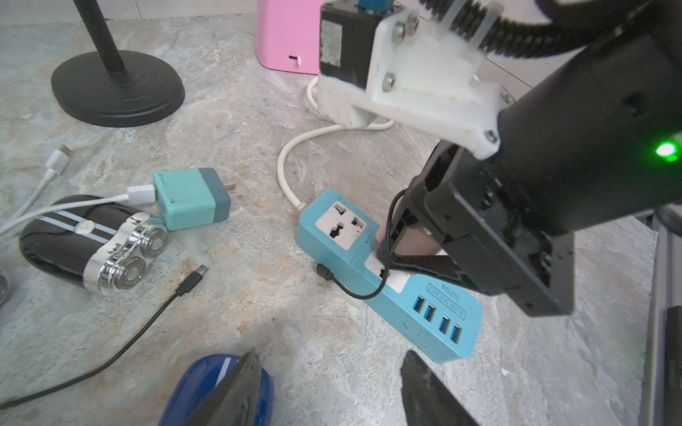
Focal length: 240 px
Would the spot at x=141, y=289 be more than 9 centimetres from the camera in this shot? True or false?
True.
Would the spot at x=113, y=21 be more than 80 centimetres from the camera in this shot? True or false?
False.
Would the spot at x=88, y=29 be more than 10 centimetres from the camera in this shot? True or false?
True.
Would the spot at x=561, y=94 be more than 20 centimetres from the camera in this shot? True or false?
False.
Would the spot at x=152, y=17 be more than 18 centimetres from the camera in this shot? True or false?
True.
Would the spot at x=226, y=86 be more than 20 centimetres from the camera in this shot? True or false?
True.
